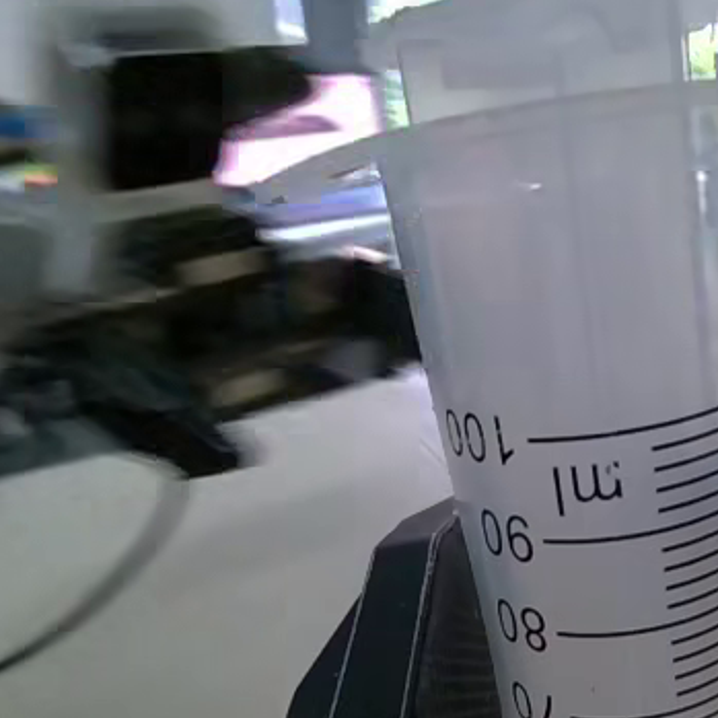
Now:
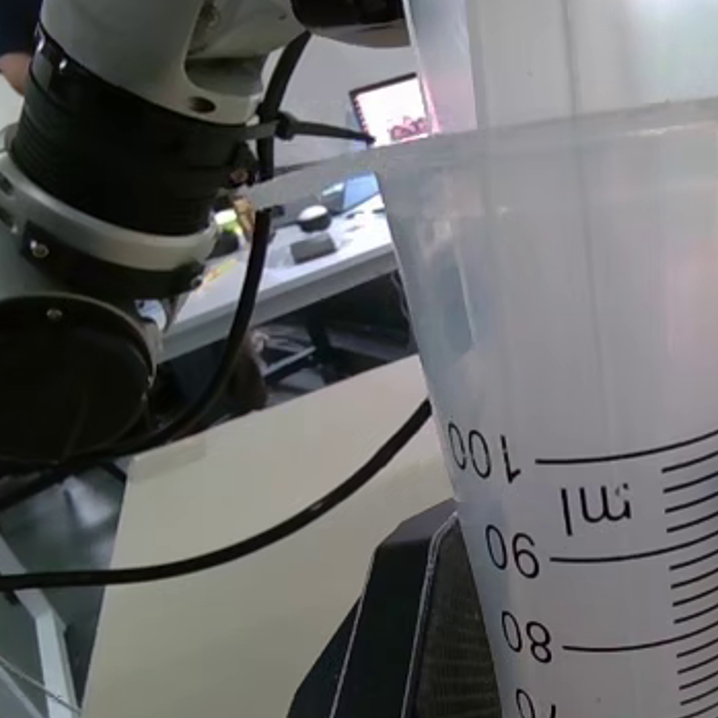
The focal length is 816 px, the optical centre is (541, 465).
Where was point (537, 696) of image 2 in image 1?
moved
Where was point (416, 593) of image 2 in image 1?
on the gripper
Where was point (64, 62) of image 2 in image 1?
out of view
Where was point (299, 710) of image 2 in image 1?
on the gripper
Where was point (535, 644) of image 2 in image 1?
on the gripper
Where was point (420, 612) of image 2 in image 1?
on the gripper
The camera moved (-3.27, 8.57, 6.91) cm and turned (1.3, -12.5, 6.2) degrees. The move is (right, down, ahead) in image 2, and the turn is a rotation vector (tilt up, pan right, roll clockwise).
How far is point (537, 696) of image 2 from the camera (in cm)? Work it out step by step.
In image 1: it moved, so can't triangulate
Depth by eye ≈ 8.4 cm
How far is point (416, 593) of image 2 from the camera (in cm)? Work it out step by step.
In image 1: it moves with the camera, so can't triangulate
Depth by eye ≈ 7.4 cm
